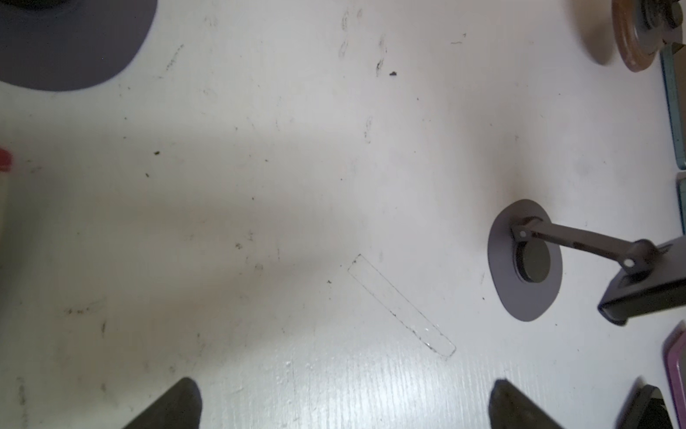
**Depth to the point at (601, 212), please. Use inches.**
11.0 inches

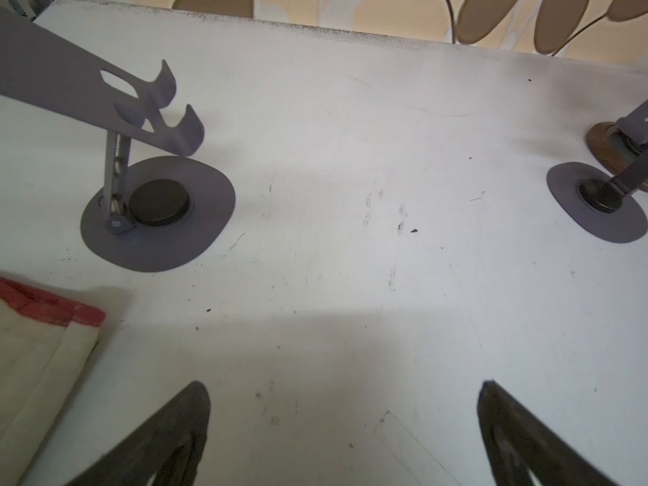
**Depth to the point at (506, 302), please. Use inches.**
6.6 inches

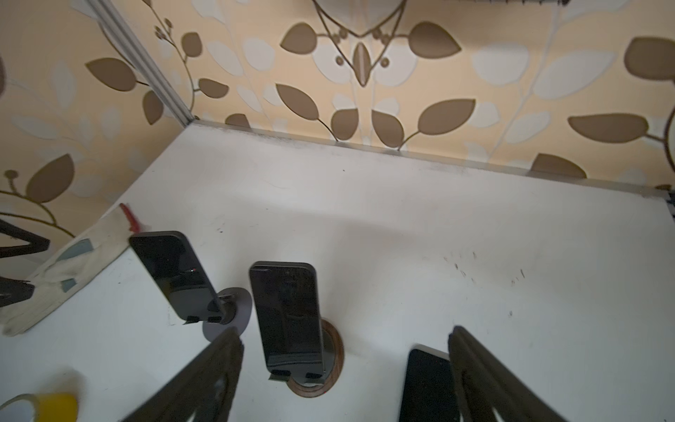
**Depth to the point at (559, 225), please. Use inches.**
16.1 inches

